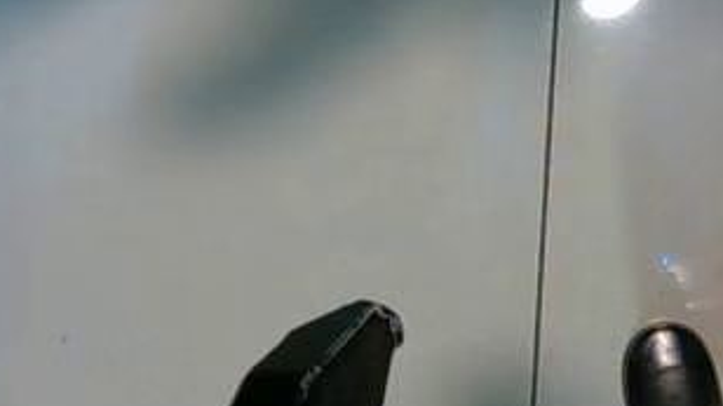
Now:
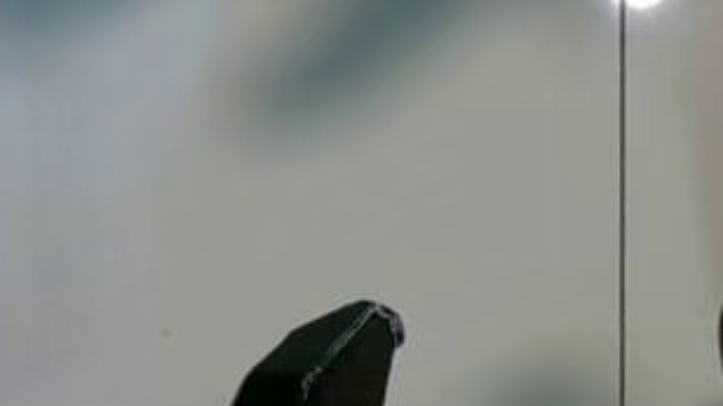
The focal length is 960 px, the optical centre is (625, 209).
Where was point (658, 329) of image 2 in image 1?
[571, 362]
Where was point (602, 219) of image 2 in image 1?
[520, 248]
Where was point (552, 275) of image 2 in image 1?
[467, 302]
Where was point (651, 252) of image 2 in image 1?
[568, 284]
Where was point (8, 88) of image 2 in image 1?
out of view
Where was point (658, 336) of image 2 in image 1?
[571, 369]
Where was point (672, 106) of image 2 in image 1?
[597, 138]
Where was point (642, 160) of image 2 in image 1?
[563, 191]
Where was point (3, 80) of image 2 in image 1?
out of view
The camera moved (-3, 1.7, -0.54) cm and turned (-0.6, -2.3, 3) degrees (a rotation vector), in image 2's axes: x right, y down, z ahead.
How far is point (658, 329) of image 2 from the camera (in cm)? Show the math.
Match in image 1: (571, 362)
Lens distortion: small
Without the rotation = (571, 362) rotated by (0.6, 2.3, -3) degrees = (617, 353)
Parallax in x = 617 − 658 = -41 px
Pixels from centre = 617 − 625 = -8 px
Depth = (focal length × move right − pixels from centre × move ahead) ÷ parallax = (960 × (-3) − (-8) × (-0.54)) ÷ (-41) = (-2880 − 4.32) ÷ (-41) = -2884.32 ÷ (-41) = 70.3 cm
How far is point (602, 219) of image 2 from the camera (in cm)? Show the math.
Match in image 1: (520, 248)
Lens distortion: small
Without the rotation = (520, 248) rotated by (0.6, 2.3, -3) degrees = (561, 242)
Parallax in x = 561 − 602 = -41 px
Pixels from centre = 561 − 625 = -64 px
Depth = (focal length × move right − pixels from centre × move ahead) ÷ parallax = (960 × (-3) − (-64) × (-0.54)) ÷ (-41) = (-2880 − 34.56) ÷ (-41) = -2914.56 ÷ (-41) = 71.1 cm
